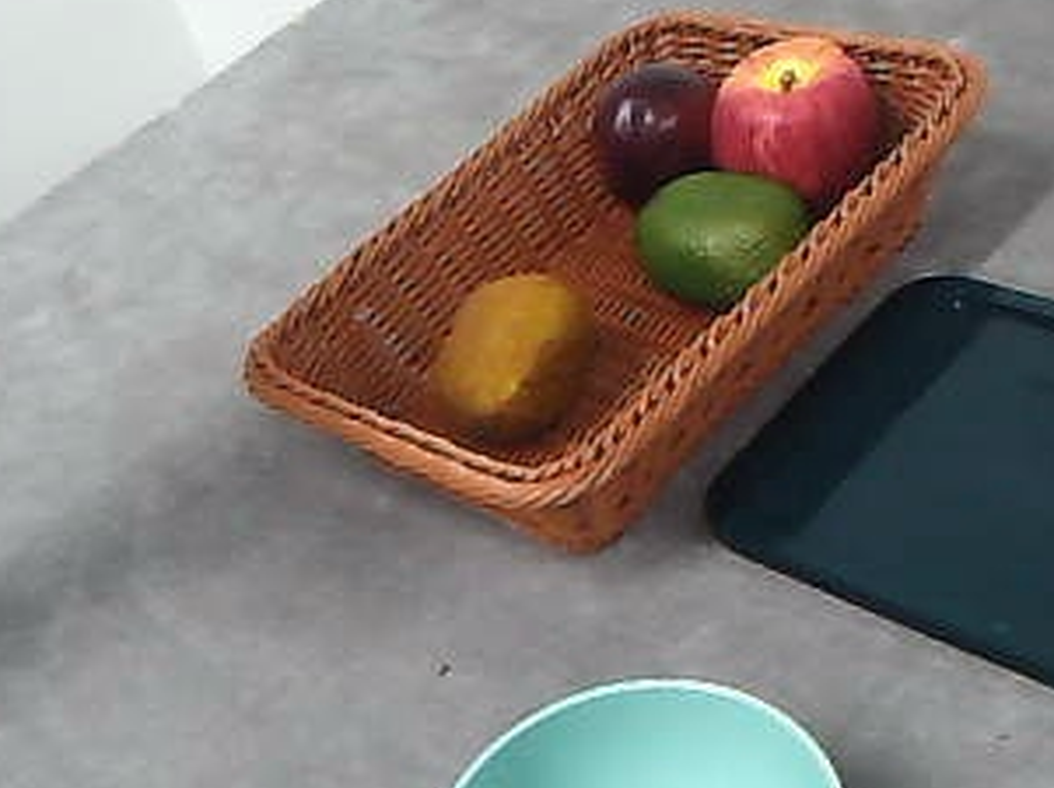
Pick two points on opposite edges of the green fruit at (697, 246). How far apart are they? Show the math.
True size ≈ 5.9 cm
Edge pixels: (660, 285), (766, 178)
Apparent size = √((766 − 660)² + (285 − 178)²) = 151 px
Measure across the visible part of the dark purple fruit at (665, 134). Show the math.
True size ≈ 5.3 cm
Edge pixels: (593, 134), (709, 134)
Apparent size = 709 − 593 = 116 px
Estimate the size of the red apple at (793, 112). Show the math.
True size ≈ 7.1 cm
Edge pixels: (724, 80), (880, 152)
Apparent size = √((880 − 724)² + (152 − 80)²) = 172 px
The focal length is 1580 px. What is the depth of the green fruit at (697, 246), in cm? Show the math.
Depth = focal length × true size / apparent size = 1580 × 5.9 / 151 = 61.7 cm
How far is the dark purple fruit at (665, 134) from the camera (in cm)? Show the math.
Depth = focal length × true size / apparent size = 1580 × 5.3 / 116 = 72.2 cm
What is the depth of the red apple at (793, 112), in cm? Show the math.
Depth = focal length × true size / apparent size = 1580 × 7.1 / 172 = 65.2 cm
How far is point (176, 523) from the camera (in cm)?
67.5
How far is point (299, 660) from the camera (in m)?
0.60
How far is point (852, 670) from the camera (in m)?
0.52
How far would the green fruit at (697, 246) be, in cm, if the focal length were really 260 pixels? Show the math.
Depth = focal length × true size / apparent size = 260 × 5.9 / 151 = 10.2 cm
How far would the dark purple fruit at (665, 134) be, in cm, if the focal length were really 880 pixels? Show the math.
Depth = focal length × true size / apparent size = 880 × 5.3 / 116 = 40.2 cm
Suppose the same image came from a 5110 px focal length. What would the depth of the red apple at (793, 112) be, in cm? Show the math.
Depth = focal length × true size / apparent size = 5110 × 7.1 / 172 = 210.9 cm
